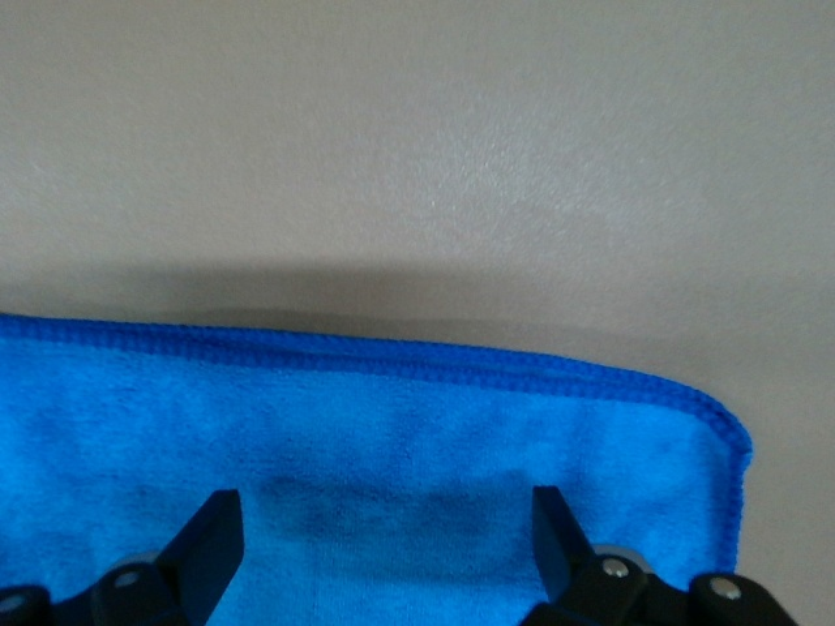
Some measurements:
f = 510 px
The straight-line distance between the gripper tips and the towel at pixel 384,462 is 14 mm.
